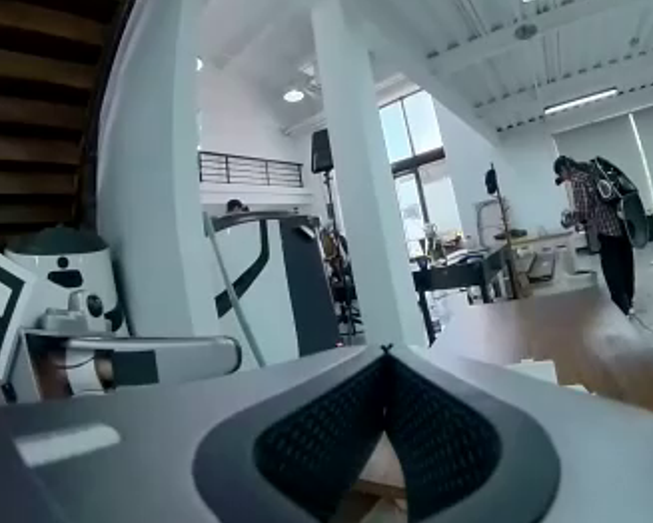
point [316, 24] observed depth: 1.53 m.
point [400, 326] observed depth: 1.45 m.
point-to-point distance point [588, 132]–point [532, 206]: 1.77 m.
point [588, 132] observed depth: 3.67 m.
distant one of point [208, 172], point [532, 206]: Point [208, 172].
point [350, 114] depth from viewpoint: 1.45 m.
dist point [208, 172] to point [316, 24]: 6.06 m.
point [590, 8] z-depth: 1.35 m.
